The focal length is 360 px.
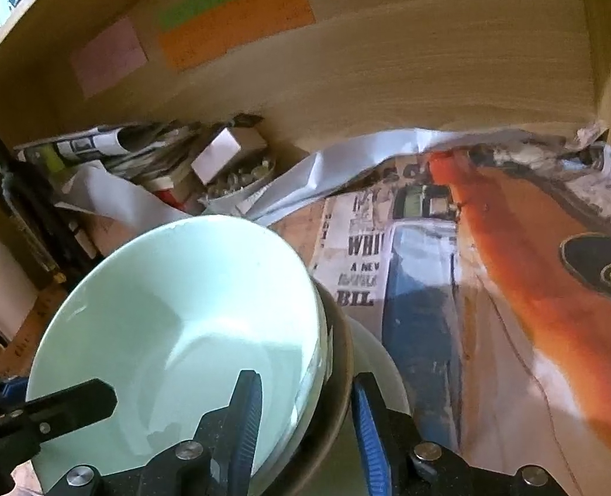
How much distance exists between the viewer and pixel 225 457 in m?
0.068

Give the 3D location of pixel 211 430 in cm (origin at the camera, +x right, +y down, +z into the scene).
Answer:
(-2.3, 4.3, 7.7)

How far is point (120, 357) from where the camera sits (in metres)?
0.160

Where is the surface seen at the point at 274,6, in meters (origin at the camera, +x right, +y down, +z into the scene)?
(-0.036, -0.298, 0.368)

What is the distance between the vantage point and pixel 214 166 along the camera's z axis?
0.425 meters

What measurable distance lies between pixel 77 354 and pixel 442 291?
0.750 ft

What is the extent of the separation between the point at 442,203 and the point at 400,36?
0.212 m

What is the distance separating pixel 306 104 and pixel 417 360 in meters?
0.357

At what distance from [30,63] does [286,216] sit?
1.489ft

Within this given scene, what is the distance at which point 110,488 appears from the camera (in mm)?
57

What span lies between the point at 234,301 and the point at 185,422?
61mm

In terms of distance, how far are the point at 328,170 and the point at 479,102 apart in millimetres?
214

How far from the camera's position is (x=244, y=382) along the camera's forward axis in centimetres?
9.8

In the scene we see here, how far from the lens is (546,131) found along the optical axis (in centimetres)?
38.1

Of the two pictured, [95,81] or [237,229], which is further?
[95,81]

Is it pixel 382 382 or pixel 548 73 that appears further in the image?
pixel 548 73

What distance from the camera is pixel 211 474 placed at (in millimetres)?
64

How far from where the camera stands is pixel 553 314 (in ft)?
0.602

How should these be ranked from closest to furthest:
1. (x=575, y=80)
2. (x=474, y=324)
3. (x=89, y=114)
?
(x=474, y=324) < (x=575, y=80) < (x=89, y=114)

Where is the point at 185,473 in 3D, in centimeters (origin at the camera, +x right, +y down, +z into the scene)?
(-2.5, 4.6, 6.1)

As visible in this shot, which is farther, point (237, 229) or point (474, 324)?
point (474, 324)

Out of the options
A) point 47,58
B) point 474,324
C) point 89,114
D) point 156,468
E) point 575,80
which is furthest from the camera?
point 89,114

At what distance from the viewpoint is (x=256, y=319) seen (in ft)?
0.513
